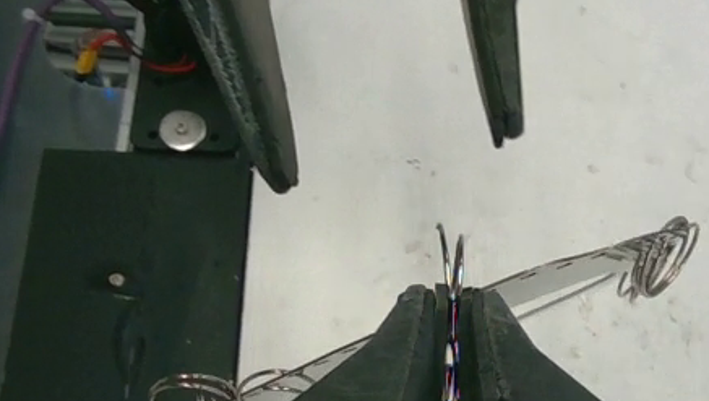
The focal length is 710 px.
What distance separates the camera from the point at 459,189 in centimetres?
49.1

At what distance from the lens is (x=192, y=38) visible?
0.497 metres

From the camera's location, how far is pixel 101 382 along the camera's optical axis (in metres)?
0.445

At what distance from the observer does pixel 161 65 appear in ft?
1.676

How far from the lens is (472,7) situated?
0.407 feet

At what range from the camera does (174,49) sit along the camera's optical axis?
510 millimetres

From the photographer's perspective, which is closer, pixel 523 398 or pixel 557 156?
pixel 523 398

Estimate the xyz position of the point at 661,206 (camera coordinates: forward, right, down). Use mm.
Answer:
(486, 223, 4)

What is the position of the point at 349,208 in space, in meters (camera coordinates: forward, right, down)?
(0.486, -0.002, 0.006)

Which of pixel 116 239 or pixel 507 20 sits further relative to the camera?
pixel 116 239

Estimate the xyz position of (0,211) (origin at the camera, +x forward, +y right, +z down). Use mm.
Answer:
(484, -221, 8)

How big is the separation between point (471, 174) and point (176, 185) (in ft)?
0.652

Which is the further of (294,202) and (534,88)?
(534,88)

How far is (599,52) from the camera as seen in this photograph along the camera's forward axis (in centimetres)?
53.1

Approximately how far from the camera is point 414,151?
501 millimetres

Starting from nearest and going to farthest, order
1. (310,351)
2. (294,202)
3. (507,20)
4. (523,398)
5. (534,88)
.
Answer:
(523,398), (507,20), (310,351), (294,202), (534,88)

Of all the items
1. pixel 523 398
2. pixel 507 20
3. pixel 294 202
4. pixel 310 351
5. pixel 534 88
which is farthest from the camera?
pixel 534 88

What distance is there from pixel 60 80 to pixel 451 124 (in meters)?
0.270

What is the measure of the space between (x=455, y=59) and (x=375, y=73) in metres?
0.061

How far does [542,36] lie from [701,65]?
5.16 inches

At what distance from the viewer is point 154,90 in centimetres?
50.7

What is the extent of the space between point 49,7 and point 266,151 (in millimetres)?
458

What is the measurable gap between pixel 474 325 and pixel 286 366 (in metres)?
0.348
